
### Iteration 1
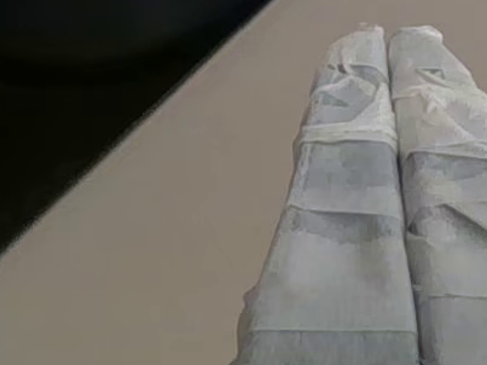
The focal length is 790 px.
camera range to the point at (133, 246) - 0.340 metres.
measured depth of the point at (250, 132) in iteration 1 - 0.347 metres.
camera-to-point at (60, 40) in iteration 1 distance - 0.375 metres.

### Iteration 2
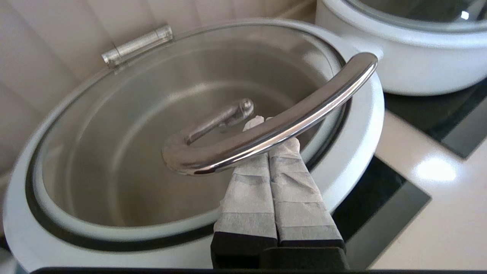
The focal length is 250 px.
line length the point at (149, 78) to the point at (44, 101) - 0.172 metres.
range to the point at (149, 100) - 0.392 metres.
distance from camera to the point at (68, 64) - 0.376 metres.
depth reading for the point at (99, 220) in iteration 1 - 0.345 metres.

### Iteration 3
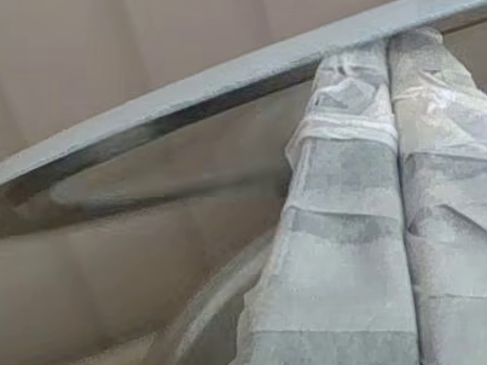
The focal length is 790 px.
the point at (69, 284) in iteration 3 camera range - 0.521 metres.
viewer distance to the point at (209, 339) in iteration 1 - 0.324 metres.
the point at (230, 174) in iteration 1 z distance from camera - 0.342 metres.
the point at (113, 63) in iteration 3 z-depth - 0.460 metres.
